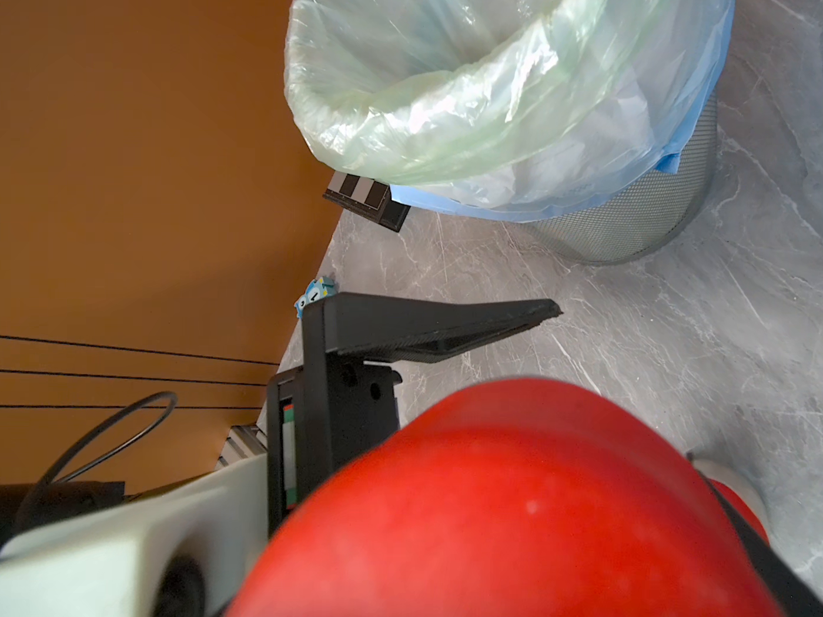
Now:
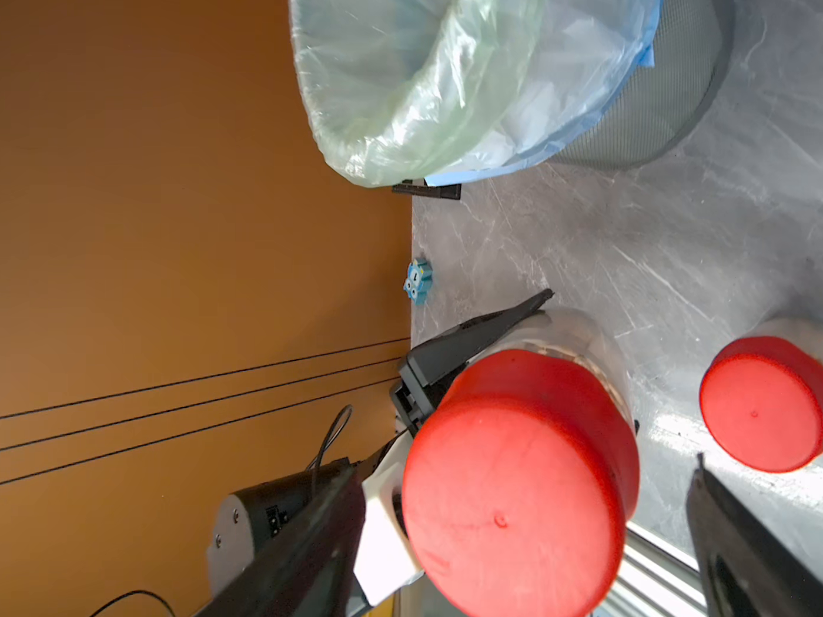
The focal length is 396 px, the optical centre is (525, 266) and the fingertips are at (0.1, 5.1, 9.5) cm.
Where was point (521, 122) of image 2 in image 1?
[534, 172]
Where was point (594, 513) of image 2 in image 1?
out of view
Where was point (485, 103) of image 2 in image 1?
[525, 131]
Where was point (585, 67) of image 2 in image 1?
[615, 146]
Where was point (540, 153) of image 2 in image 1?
[535, 212]
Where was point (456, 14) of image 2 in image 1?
[544, 24]
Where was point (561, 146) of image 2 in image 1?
[557, 213]
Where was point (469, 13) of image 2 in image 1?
[559, 28]
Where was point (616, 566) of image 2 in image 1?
out of view
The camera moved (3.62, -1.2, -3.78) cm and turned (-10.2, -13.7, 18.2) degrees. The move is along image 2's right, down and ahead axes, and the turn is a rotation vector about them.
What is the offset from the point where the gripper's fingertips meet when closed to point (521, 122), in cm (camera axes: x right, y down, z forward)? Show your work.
Match in image 1: (534, 172)
Lens distortion: small
Corrected for the turn = (534, 172) rotated by (10.2, 13.7, -18.2) degrees = (588, 77)
Parallax in x = 588 − 521 = 67 px
Pixels from centre = 588 − 525 = 63 px
Depth = (focal length × move right − pixels from centre × move ahead) / parallax = (396 × 3.62 − 63 × (-3.78)) / 67 = (1433.52 − (-238.14)) / 67 = 1671.66 / 67 = 25.0 cm
Right of the camera ≈ -0.2 cm
Down from the camera ≈ -8.4 cm
Offset = (right, down, depth) − fingertips = (-0.2, -8.4, 25.0) − (0.1, 5.1, 9.5) = (-0.3, -13.5, 15.5) cm
Is that point where the fingertips would close? no
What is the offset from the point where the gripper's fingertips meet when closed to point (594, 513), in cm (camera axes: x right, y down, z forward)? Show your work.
Match in image 1: out of view, so can't triangulate
Depth ≈ 9.7 cm
Right of the camera ≈ 1.7 cm
Down from the camera ≈ 5.7 cm
Offset = (right, down, depth) − fingertips = (1.7, 5.7, 9.7) − (0.1, 5.1, 9.5) = (1.6, 0.6, 0.2) cm
Is that point where the fingertips would close? yes
